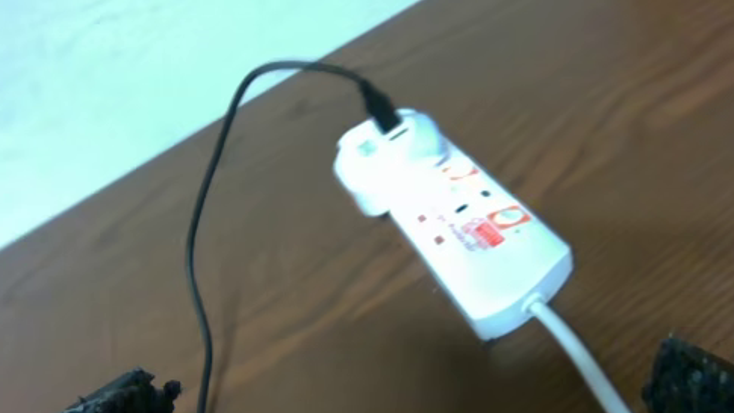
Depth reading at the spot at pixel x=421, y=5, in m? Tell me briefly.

I'd say 0.570 m.

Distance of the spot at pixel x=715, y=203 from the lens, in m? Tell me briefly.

0.257 m, roughly.

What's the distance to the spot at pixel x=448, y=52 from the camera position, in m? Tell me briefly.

Roughly 0.475 m from the viewpoint.

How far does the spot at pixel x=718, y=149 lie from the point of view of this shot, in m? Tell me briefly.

About 0.280 m.

